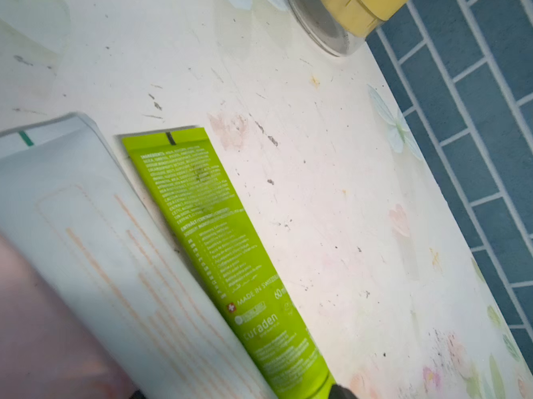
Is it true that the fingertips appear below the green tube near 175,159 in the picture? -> yes
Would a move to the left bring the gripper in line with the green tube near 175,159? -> yes
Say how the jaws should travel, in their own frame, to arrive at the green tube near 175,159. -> left: 3.3 cm, up: 5.9 cm, forward: 7.1 cm
